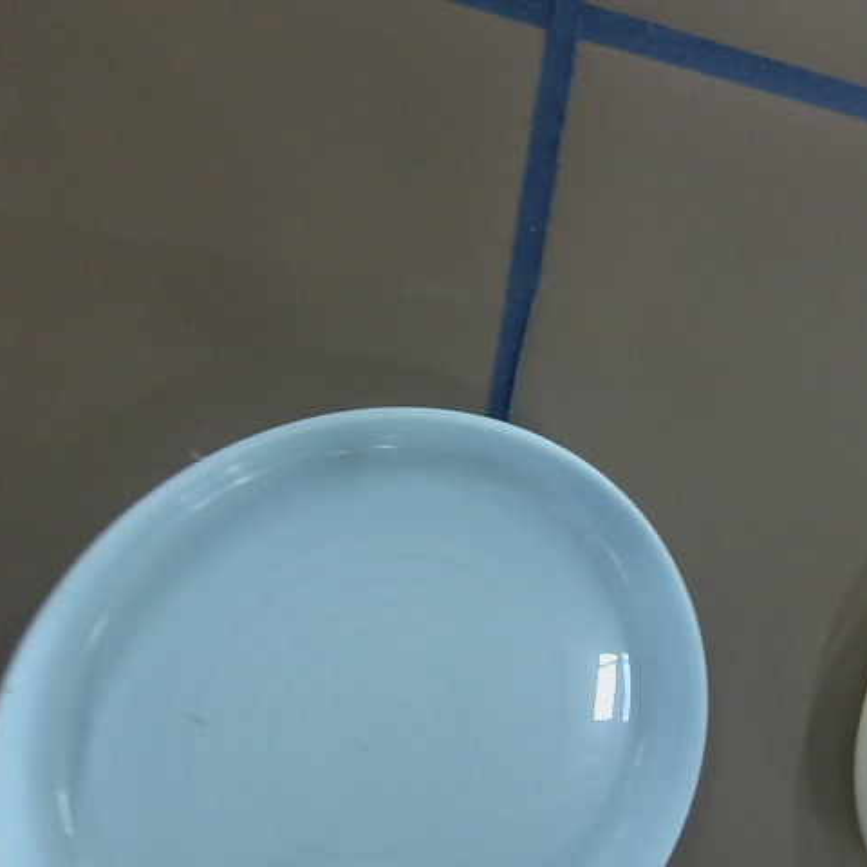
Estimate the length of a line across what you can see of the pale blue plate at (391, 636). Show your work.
Real size ~ 17.4 cm
Edge pixels: (26, 637), (699, 637)
Size in the image = 699 - 26 = 673 px
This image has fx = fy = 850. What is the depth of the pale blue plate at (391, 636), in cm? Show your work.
Distance from the camera = focal length * real size / size in the image = 850 * 17.4 / 673 = 22.0 cm
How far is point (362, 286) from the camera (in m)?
0.227
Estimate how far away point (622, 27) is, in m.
0.241
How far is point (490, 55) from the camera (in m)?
0.231
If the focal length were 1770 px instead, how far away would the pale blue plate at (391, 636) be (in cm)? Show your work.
Distance from the camera = focal length * real size / size in the image = 1770 * 17.4 / 673 = 45.8 cm
